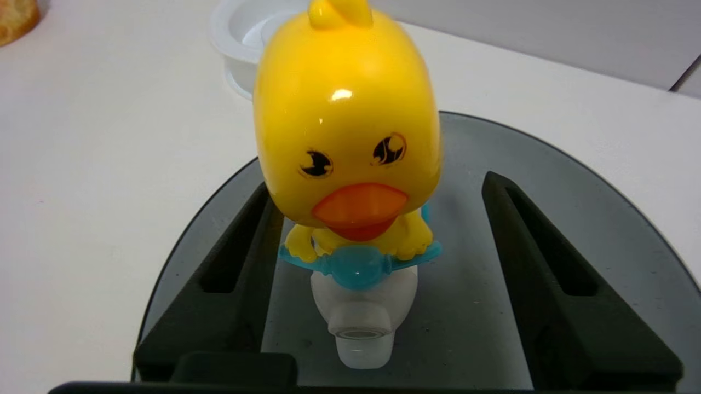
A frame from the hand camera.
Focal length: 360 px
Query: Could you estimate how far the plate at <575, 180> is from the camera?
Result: 192 millimeters
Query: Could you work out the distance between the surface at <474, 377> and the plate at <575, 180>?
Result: 117 millimeters
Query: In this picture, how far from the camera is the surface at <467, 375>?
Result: 156 millimeters
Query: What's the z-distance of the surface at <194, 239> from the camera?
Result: 189 millimeters
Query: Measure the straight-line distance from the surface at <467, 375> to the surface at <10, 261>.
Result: 262 millimeters
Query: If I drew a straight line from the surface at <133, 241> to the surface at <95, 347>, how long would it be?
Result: 62 millimeters
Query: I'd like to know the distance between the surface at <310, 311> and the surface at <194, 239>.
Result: 73 millimeters
